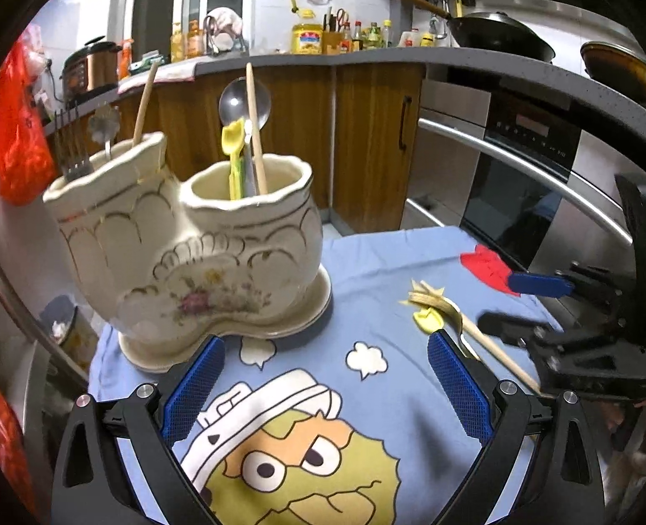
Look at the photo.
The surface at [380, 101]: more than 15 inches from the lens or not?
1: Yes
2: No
1

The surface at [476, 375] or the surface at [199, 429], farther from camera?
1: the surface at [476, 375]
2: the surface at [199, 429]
2

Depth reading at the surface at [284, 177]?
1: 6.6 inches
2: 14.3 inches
1

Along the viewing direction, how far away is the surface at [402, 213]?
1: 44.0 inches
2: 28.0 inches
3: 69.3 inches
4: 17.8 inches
2

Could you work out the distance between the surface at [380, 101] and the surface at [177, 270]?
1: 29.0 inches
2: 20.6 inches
1

